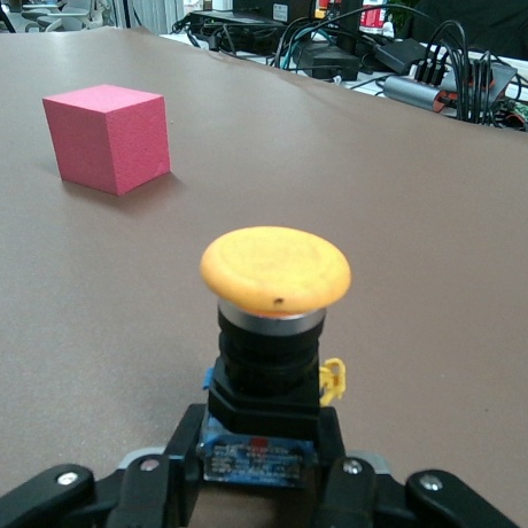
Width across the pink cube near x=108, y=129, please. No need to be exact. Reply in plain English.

The width of the pink cube near x=108, y=129 is 8 centimetres.

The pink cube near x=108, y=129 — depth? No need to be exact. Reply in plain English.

The pink cube near x=108, y=129 appears at a camera distance of 29 centimetres.

